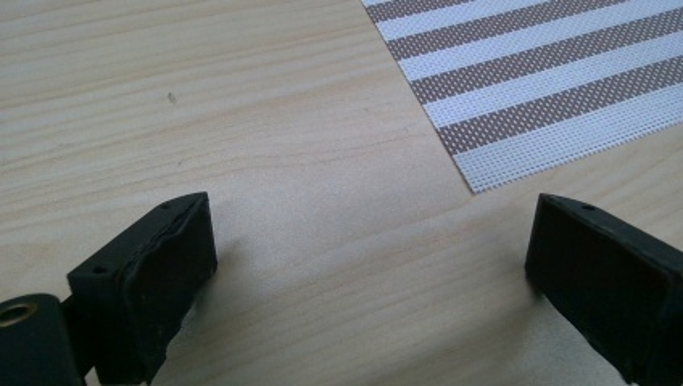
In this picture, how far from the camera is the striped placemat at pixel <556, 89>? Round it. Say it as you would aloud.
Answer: Thirteen centimetres
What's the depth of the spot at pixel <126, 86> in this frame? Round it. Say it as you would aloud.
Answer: Thirteen centimetres
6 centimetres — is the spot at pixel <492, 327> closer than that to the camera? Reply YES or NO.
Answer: NO
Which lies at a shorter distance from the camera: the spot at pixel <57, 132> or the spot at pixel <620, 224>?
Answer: The spot at pixel <620, 224>
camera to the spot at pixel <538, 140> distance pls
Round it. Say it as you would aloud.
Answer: Twelve centimetres
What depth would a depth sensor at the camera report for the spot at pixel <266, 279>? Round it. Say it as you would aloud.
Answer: Ten centimetres
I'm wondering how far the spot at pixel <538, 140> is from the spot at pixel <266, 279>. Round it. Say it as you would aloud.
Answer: Ten centimetres
